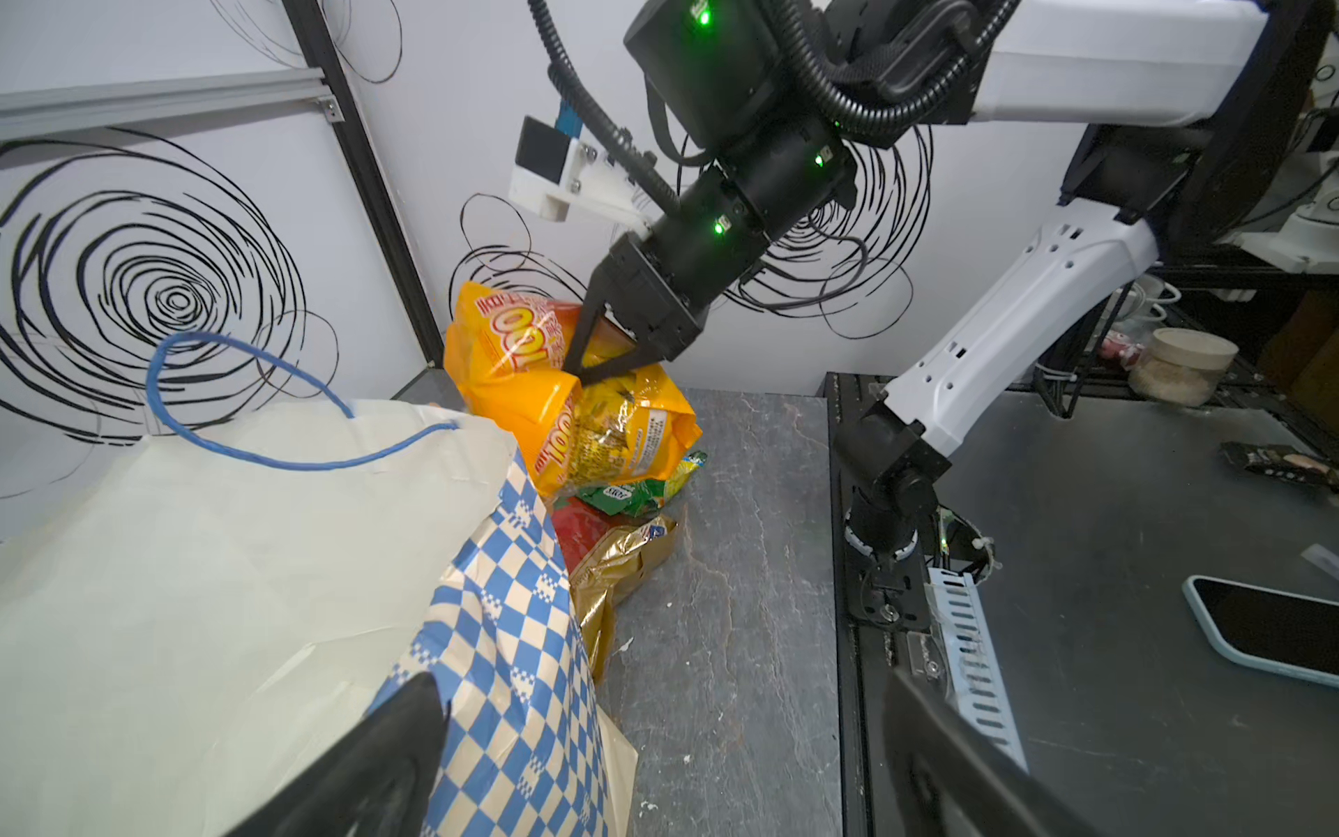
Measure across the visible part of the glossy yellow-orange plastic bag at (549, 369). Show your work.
Physical size ≈ 17.1 cm
Edges: (477, 283), (642, 481)
Size in pixels = √((642 − 477)² + (481 − 283)²) = 258 px
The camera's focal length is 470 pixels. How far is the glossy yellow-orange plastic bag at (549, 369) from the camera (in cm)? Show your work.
Distance = focal length × physical size / size in pixels = 470 × 17.1 / 258 = 31.2 cm
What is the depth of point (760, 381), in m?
0.783
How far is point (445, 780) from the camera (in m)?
0.133
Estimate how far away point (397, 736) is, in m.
0.078
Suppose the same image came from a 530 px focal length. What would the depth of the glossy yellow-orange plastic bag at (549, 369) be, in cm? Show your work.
Distance = focal length × physical size / size in pixels = 530 × 17.1 / 258 = 35.1 cm
